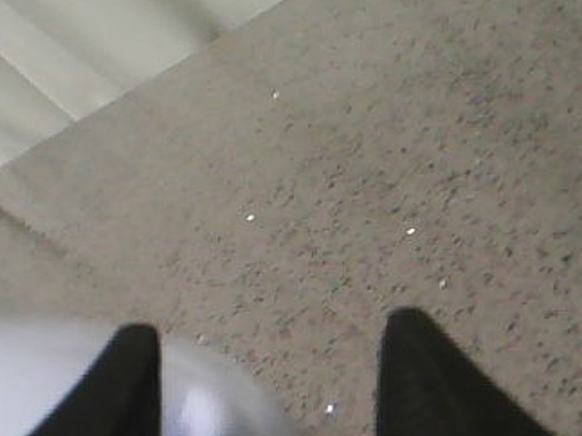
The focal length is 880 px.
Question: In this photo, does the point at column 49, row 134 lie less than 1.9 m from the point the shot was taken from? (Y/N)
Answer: Y

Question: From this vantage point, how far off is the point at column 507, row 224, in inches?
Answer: The point at column 507, row 224 sits about 13.2 in away.

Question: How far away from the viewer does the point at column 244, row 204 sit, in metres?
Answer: About 0.492 m from the camera.

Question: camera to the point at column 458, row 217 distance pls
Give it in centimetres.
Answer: Estimated at 35.8 cm.

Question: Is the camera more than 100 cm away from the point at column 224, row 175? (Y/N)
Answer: N

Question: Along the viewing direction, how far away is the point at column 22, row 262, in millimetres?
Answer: Somewhere near 686 mm.

